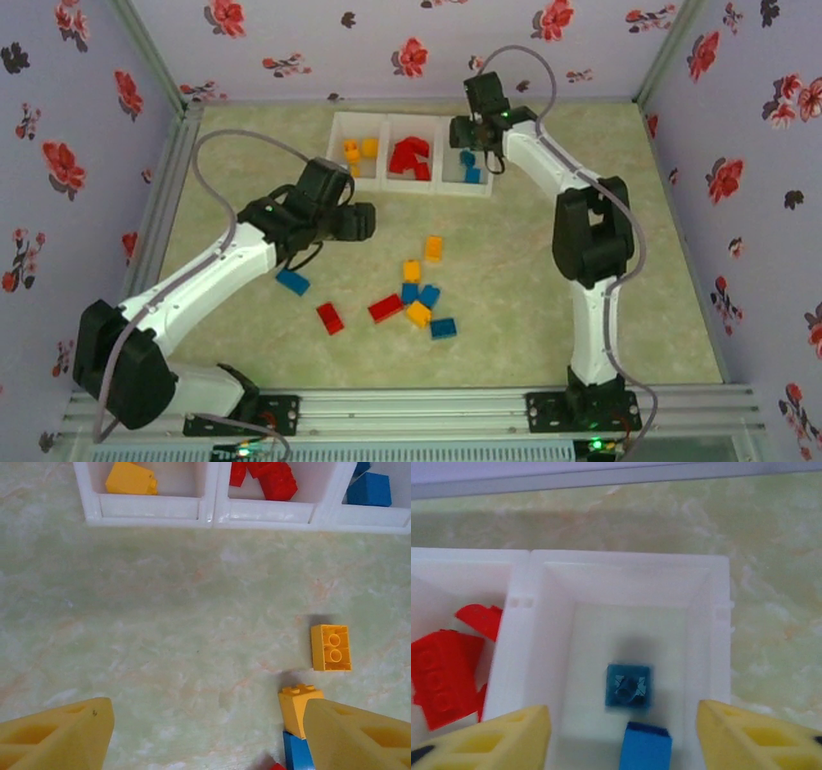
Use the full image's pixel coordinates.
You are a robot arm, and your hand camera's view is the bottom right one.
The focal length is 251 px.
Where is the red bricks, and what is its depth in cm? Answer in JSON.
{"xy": [446, 677], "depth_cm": 17.5}
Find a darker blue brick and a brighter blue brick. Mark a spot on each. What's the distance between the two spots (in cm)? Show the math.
Darker blue brick: pixel (628, 685), depth: about 18.3 cm
Brighter blue brick: pixel (646, 745), depth: about 16.5 cm
Offset across the image: about 3.7 cm
Depth offset = 18.3 - 16.5 = 1.8 cm
Distance = sqrt(offset across the image^2 + depth offset^2) = sqrt(3.7^2 + 1.8^2) = 4.1 cm
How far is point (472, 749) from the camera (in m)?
0.070
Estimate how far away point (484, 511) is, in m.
0.266
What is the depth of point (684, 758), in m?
0.184
